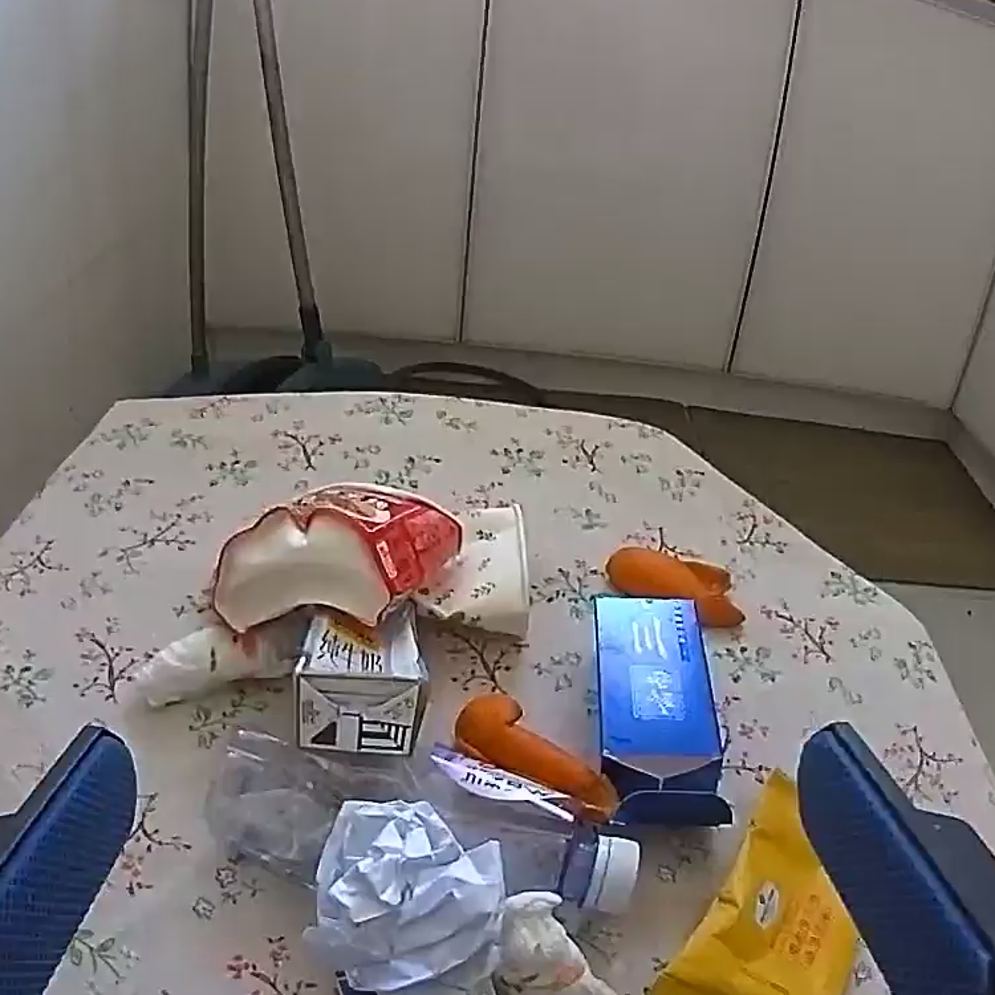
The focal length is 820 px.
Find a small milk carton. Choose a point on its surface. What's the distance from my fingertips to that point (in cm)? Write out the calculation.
Where the fingertips would meet: pixel (468, 723), depth ≈ 13.1 cm
Small milk carton: pixel (356, 682), depth ≈ 31.8 cm
Forward = object depth - fingertip depth = 31.8 - 13.1 = 18.7 cm
Right of the fingertips ≈ -4.5 cm
Down from the fingertips ≈ 3.3 cm
Total distance = √(forward² + right² + down²) = √(18.7² + (-4.5)² + 3.3²) = 19.5 cm
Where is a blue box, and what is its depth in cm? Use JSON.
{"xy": [658, 730], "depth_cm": 35.3}
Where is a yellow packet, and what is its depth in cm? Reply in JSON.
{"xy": [762, 969], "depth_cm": 27.9}
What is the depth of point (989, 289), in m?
1.051
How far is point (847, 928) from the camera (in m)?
0.298
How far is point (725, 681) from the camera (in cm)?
43.4
